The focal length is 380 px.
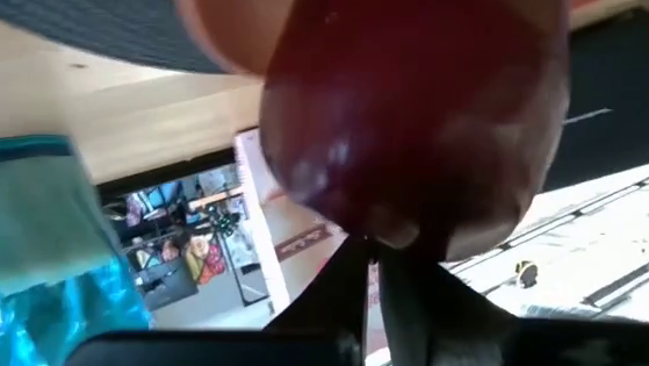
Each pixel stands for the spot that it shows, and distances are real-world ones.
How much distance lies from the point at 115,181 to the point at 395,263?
0.437m

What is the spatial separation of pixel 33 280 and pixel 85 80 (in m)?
0.108

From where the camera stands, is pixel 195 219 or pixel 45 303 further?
pixel 195 219

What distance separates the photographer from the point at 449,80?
81mm

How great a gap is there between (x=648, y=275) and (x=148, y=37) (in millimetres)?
4246

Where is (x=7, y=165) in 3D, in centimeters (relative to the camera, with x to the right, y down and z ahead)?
(-16.7, -0.9, 19.6)

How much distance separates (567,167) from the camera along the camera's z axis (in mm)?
454

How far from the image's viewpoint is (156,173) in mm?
449

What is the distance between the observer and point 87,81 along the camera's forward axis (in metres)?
0.169

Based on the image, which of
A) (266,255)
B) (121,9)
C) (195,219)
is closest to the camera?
(121,9)

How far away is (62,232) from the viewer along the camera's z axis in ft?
0.682

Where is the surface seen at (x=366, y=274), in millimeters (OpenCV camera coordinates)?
(9, 19, 77)

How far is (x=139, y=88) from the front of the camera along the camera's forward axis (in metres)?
0.196

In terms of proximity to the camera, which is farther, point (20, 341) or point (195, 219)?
point (195, 219)

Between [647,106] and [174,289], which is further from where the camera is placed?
[174,289]

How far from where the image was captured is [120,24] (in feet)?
0.431

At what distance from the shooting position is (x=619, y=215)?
3704 mm

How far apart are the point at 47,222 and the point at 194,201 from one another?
2.818m

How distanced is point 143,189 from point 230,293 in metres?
3.268

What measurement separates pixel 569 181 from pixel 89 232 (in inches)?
19.66

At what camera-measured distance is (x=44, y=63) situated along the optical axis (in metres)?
0.142

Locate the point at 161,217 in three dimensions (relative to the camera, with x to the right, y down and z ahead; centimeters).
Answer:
(-132.1, 28.4, 304.7)

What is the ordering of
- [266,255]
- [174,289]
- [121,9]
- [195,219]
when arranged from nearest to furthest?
[121,9] → [266,255] → [174,289] → [195,219]
